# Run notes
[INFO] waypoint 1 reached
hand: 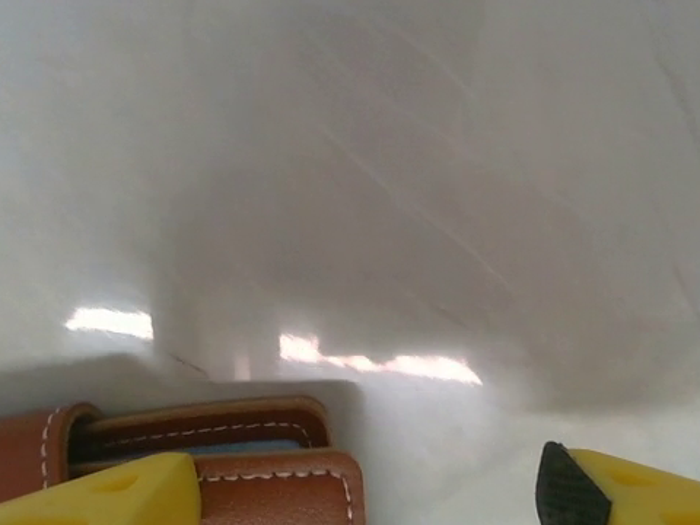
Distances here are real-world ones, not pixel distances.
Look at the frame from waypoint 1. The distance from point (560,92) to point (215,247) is 0.058 meters.
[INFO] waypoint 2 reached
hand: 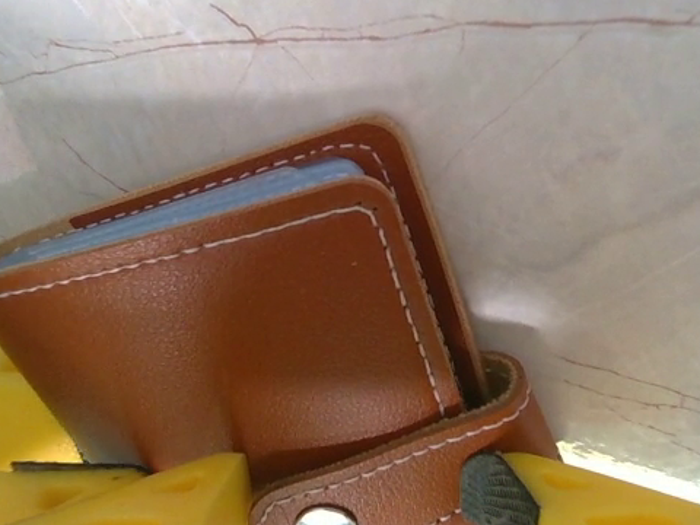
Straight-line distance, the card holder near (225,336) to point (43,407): 0.059 meters.
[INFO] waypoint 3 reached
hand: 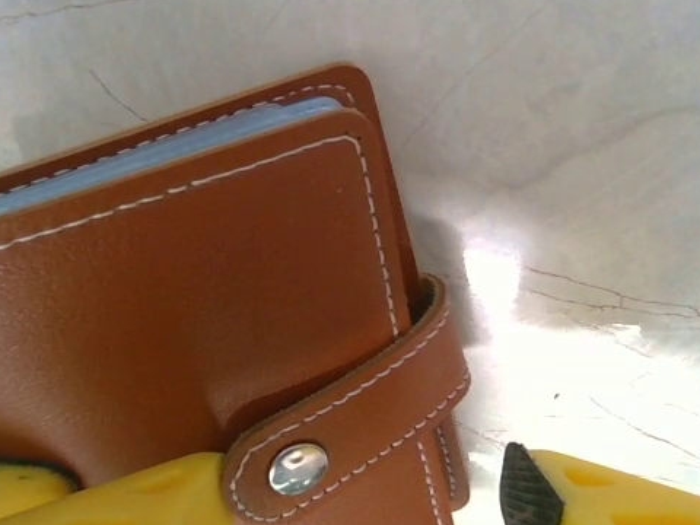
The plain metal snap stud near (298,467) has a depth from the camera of 0.088 meters.
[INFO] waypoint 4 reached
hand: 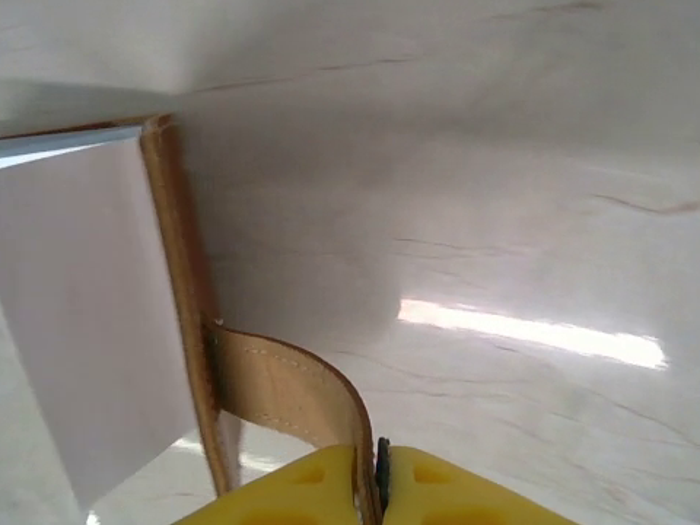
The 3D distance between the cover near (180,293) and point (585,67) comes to 0.125 meters.
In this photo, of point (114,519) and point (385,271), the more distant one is point (114,519).
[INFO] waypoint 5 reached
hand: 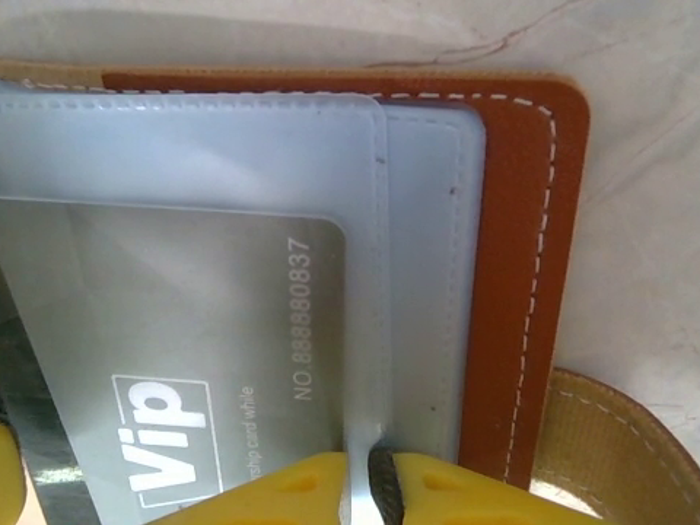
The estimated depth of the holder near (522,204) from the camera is 0.066 meters.
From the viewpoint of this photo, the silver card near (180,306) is 0.080 meters away.
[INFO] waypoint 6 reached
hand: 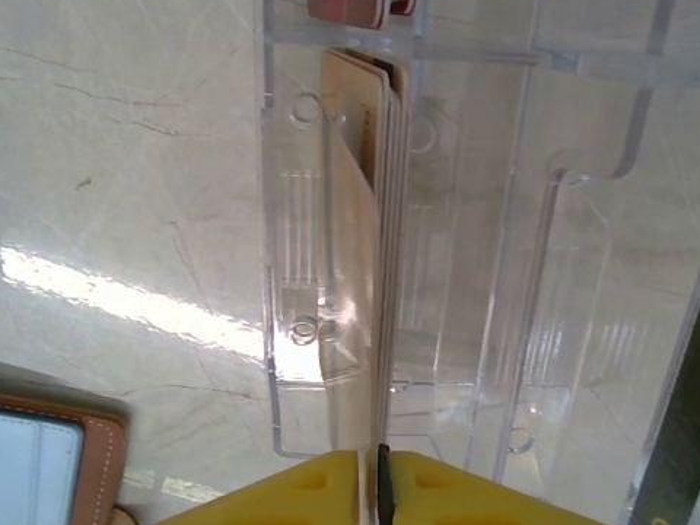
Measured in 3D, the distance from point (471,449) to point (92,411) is 0.119 meters.
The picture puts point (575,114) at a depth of 0.143 meters.
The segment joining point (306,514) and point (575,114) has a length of 0.118 meters.
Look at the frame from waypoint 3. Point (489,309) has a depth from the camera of 0.111 meters.
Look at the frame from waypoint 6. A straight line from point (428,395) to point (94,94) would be 0.124 meters long.
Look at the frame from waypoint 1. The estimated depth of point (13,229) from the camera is 0.093 meters.
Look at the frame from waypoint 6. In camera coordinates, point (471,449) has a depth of 0.186 meters.
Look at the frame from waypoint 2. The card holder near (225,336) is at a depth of 0.081 meters.
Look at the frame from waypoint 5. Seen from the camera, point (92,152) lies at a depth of 0.072 meters.
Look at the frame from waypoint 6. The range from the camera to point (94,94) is 0.138 meters.
